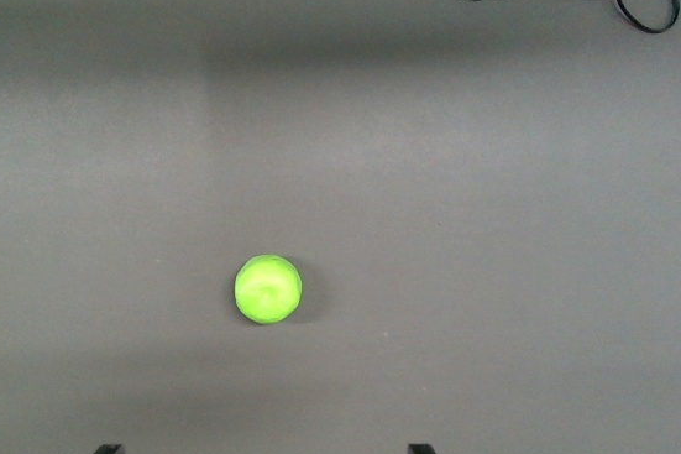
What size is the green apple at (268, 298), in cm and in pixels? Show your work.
Actual size ≈ 7.9 cm
Opposite edges: (268, 254), (268, 324)
Size in the image = 324 - 254 = 70 px
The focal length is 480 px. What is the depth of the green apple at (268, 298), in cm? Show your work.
Depth = focal length · actual size / size in the image = 480 · 7.9 / 70 = 54.2 cm
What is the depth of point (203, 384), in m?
0.613
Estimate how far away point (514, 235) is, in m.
0.566
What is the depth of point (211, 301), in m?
0.592
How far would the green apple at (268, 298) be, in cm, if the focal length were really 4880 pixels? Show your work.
Depth = focal length · actual size / size in the image = 4880 · 7.9 / 70 = 550.7 cm
